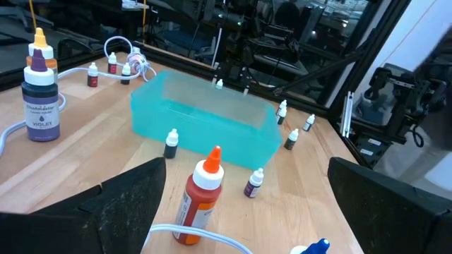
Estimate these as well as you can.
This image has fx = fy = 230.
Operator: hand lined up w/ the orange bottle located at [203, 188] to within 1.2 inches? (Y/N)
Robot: N
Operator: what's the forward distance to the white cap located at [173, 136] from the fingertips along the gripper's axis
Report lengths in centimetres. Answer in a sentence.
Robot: The gripper's remaining advance to be level with the white cap located at [173, 136] is 22.1 centimetres.
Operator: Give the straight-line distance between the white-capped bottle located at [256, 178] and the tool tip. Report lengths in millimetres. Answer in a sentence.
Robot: The gap from the gripper tips to the white-capped bottle located at [256, 178] is around 223 millimetres.
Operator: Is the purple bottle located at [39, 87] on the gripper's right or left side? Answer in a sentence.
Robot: With respect to the fingers, the purple bottle located at [39, 87] is located on the left.
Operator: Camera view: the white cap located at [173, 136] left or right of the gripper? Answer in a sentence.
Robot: Relative to my fingers, the white cap located at [173, 136] is on my left.
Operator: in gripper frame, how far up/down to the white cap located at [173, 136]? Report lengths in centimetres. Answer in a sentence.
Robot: The up/down offset of the white cap located at [173, 136] from the tool axis, in the gripper frame, is 7.1 centimetres down.
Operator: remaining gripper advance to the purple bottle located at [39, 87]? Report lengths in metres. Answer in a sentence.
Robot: The gripper's remaining advance to be level with the purple bottle located at [39, 87] is 0.174 metres.
